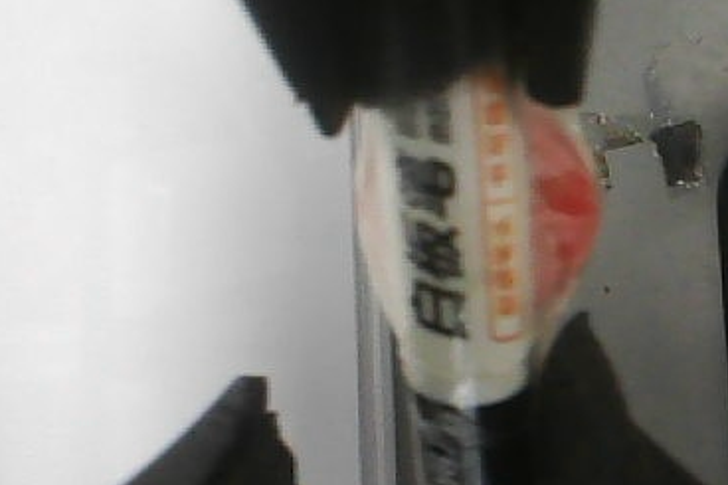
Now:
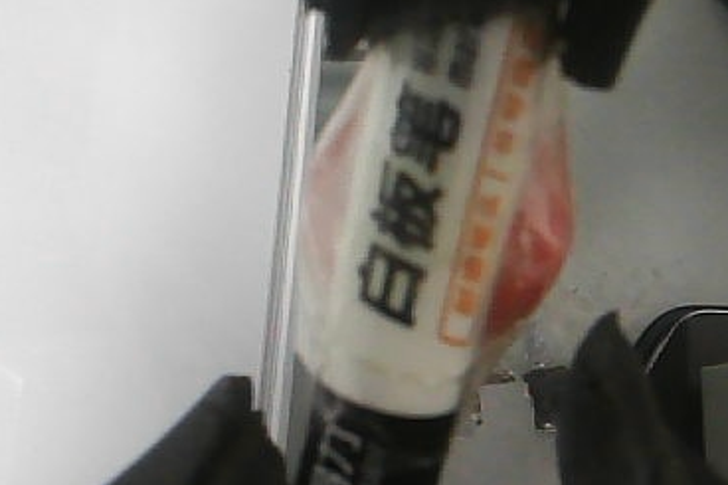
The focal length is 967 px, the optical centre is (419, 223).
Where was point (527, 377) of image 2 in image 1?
[654, 136]
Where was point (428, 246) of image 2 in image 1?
moved
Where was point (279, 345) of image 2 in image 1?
hidden
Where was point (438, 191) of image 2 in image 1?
moved
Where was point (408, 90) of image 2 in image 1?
moved
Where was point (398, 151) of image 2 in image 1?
moved
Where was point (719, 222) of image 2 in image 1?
out of view
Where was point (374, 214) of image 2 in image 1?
moved
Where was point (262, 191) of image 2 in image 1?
out of view
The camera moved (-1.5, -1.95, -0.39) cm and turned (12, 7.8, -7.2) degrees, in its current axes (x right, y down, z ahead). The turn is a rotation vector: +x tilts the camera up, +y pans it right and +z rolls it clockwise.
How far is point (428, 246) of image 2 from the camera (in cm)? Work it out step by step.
In image 1: it moved, so can't triangulate
Depth by eye ≈ 9.0 cm
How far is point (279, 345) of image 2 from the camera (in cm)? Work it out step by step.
In image 1: hidden, so can't triangulate
Depth by eye ≈ 41.2 cm
